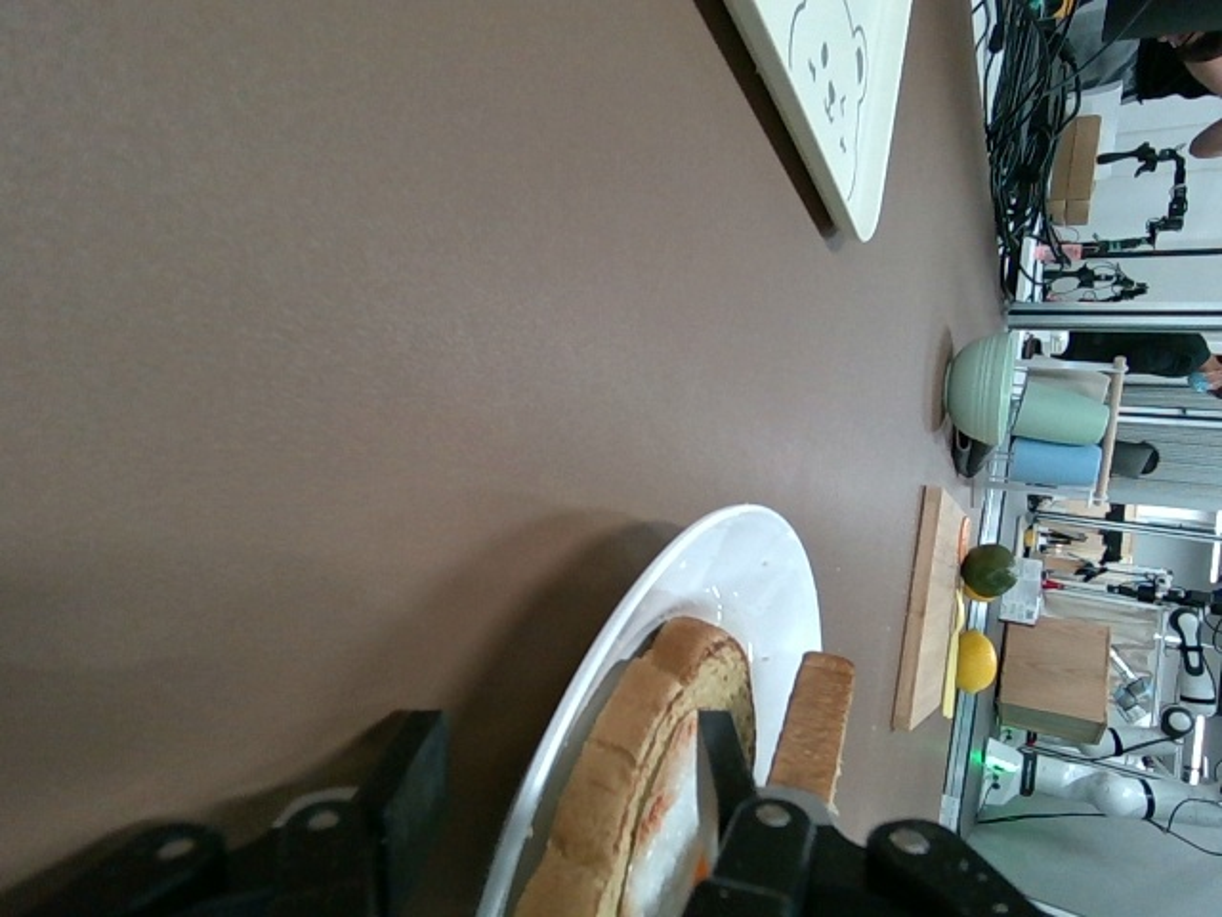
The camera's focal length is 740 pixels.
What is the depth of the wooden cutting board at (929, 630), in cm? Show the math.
True size ≈ 24.0 cm
Edges: (917, 724), (948, 493)
Apparent size = √((948 − 917)² + (724 − 493)²) = 233 px
Distance = focal length × true size ÷ apparent size = 740 × 24.0 ÷ 233 = 76.2 cm
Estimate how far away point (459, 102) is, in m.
0.149
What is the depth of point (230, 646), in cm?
11.8
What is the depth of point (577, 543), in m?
0.202
